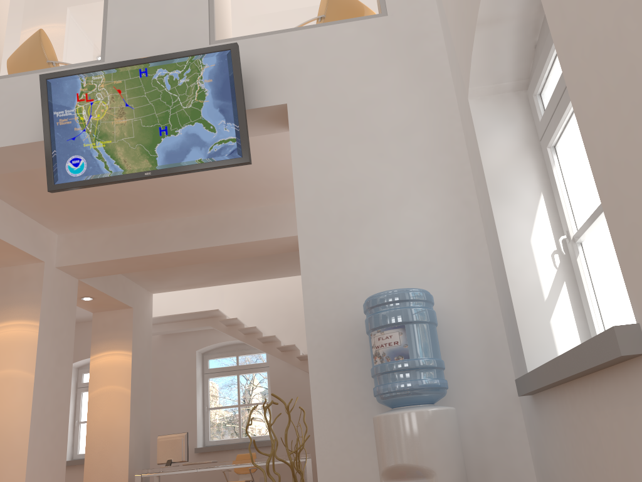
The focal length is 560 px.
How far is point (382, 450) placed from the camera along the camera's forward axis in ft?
8.63

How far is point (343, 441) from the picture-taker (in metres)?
3.01

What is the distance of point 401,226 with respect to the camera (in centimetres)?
339

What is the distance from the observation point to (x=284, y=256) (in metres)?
7.91

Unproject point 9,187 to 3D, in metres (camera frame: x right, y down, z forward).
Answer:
(-3.00, -0.51, 5.36)

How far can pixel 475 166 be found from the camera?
10.9ft

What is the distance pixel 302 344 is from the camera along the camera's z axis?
31.8ft

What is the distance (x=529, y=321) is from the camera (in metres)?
2.81

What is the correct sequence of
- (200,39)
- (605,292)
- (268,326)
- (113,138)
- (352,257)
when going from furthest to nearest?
(268,326) → (200,39) → (113,138) → (352,257) → (605,292)

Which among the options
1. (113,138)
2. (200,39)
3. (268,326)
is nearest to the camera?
(113,138)

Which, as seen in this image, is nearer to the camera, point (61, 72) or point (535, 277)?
point (535, 277)

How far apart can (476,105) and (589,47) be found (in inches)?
67.6

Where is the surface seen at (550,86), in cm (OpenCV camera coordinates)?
(134, -90, 325)

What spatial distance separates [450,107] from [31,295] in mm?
4898

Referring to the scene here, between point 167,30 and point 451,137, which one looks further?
point 167,30

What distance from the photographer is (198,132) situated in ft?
12.0

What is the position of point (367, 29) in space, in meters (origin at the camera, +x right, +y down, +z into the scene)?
(0.33, -1.50, 3.93)

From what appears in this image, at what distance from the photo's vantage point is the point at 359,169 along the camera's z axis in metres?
3.56

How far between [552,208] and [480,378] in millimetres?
996

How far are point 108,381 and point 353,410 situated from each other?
19.4 ft

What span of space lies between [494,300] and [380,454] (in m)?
1.10

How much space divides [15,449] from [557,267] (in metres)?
5.34

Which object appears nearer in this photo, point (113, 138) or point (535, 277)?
point (535, 277)
